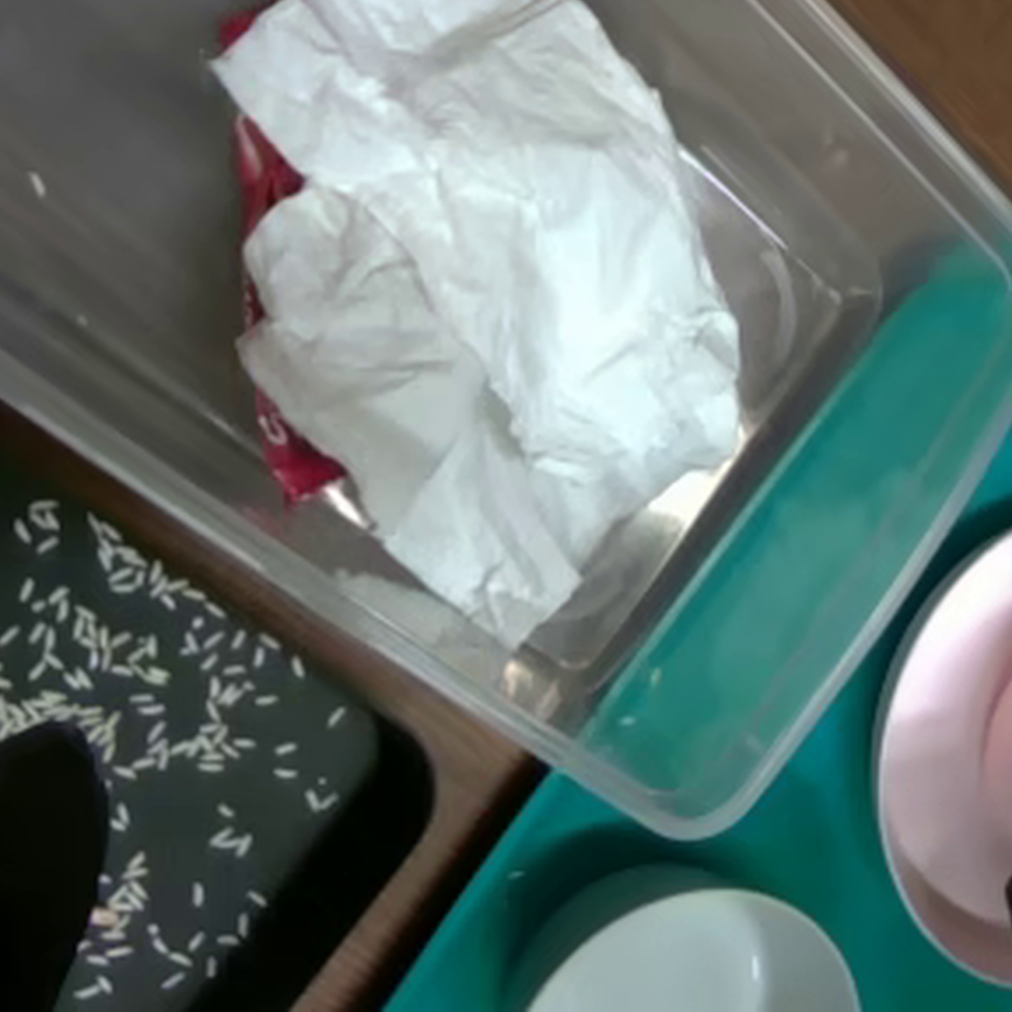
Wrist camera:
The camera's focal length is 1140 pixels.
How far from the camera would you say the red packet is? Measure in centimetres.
29.1 cm.
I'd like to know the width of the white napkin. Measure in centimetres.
17.7 cm.
